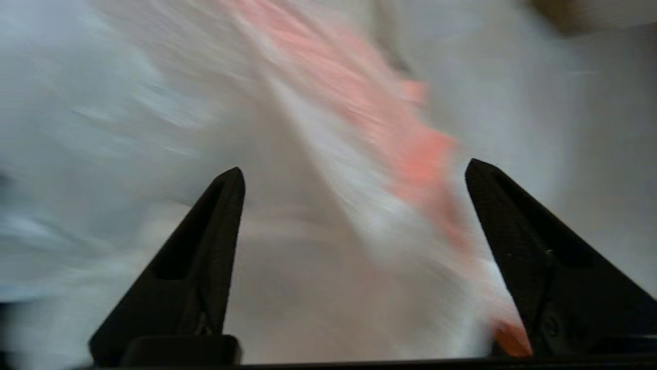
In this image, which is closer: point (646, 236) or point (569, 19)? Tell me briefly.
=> Point (569, 19), I think.
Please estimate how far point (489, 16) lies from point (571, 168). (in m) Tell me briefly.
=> I'd say 0.330 m.
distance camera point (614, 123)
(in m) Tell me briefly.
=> Close to 0.675 m.
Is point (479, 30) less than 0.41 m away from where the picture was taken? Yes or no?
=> no
